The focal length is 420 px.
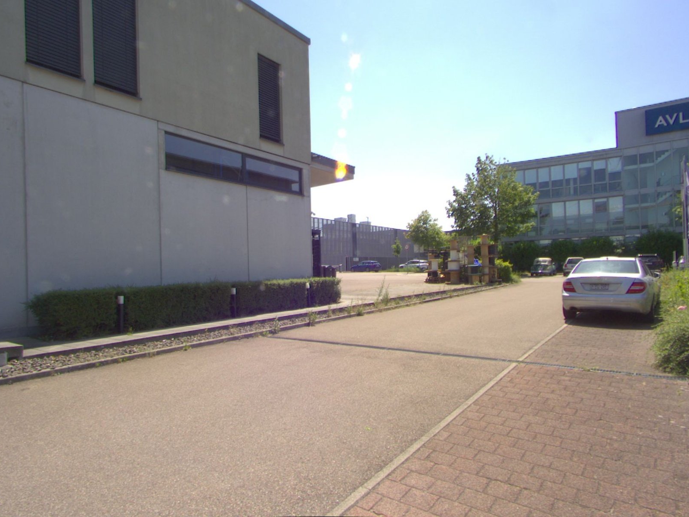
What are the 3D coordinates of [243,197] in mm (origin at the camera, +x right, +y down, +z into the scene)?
(-3065, -1764, 12586)

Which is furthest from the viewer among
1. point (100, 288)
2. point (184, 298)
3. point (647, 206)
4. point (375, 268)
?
point (375, 268)

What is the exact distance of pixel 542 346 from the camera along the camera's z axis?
747cm

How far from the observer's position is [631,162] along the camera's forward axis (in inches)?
1693

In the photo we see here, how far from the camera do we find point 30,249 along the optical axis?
8.00 meters

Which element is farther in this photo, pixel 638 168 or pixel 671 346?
pixel 638 168

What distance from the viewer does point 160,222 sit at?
10.3 m

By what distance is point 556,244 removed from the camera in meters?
41.5

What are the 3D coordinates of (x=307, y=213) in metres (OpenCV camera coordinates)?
(-1.32, -1.56, 15.04)

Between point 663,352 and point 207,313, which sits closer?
point 663,352

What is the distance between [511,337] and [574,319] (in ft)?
10.7

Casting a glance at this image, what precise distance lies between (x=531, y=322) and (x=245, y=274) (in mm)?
7799

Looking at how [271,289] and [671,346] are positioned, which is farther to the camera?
[271,289]

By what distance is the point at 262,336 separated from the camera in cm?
924

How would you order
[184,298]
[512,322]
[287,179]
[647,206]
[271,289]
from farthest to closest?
[647,206] > [287,179] > [271,289] > [512,322] > [184,298]

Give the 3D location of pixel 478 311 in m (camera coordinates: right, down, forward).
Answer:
(4.00, 1.55, 12.96)

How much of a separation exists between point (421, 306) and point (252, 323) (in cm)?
725

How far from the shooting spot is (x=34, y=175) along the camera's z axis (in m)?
8.11

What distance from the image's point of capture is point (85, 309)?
766 cm

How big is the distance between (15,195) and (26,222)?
0.51 meters

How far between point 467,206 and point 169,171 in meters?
31.1

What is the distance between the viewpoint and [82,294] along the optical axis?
301 inches

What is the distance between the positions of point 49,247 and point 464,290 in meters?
17.7
